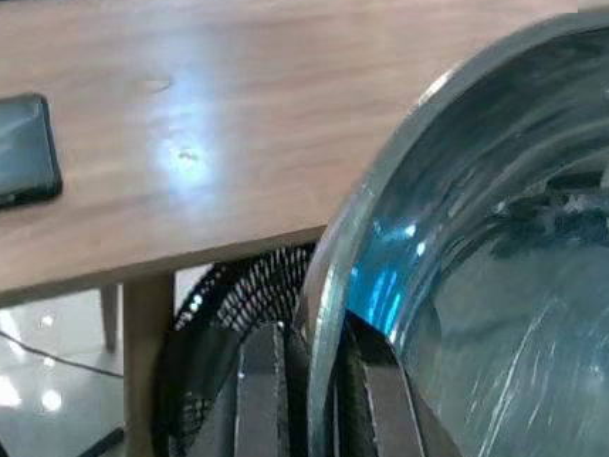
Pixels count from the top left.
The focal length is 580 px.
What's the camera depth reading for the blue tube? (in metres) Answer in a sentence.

I can't answer that: there isn't a blue tube in the photo.

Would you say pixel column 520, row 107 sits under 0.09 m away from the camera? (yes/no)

No.

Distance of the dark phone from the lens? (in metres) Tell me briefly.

Close to 0.384 m.

